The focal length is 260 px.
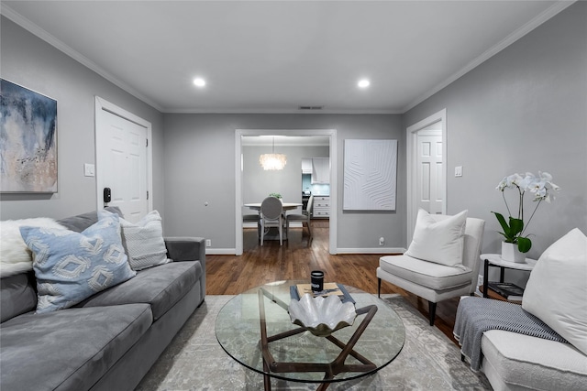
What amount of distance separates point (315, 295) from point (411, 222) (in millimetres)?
3001

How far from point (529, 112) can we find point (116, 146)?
160 inches

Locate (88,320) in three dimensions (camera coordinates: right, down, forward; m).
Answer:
(-0.97, 0.59, 1.22)

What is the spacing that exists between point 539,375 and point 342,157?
11.3 feet

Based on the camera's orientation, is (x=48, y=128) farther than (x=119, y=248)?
Yes

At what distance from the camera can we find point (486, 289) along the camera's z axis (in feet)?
6.44

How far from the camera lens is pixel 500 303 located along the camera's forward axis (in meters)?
1.54

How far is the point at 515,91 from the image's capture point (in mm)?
2180

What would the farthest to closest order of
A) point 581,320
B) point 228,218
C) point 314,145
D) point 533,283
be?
point 314,145
point 228,218
point 533,283
point 581,320

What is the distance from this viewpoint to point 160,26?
2.02m

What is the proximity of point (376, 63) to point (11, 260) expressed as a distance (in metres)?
3.14

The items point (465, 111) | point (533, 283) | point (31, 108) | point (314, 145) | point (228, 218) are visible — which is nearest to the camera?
point (533, 283)

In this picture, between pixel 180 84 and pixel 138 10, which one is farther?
pixel 180 84

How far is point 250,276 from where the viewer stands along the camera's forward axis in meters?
3.22

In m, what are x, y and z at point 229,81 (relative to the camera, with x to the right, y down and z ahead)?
(-0.75, -1.35, 3.05)

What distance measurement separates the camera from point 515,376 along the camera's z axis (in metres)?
1.09

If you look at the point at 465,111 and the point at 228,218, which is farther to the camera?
the point at 228,218

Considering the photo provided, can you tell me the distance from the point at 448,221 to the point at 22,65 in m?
3.56

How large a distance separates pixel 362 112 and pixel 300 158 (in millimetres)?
3973

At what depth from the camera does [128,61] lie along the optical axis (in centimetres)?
259

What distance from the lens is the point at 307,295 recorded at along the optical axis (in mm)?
1415

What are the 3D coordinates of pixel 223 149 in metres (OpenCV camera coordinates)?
(-1.13, -0.74, 4.16)

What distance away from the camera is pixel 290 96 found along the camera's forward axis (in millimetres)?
3586
